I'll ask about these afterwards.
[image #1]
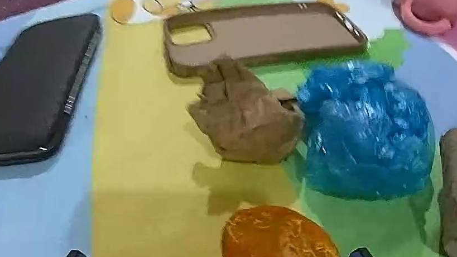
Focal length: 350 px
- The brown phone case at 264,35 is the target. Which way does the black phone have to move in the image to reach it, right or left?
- right
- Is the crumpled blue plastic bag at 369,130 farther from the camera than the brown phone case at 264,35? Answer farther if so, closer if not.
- closer
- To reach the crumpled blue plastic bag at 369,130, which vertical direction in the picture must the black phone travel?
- down
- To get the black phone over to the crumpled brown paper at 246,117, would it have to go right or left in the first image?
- right
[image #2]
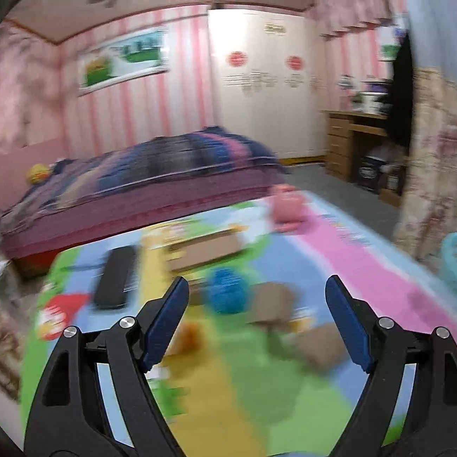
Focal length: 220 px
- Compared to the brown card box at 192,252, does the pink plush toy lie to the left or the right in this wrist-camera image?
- right
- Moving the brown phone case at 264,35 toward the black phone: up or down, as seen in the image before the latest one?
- down
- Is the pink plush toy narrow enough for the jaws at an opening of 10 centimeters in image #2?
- yes
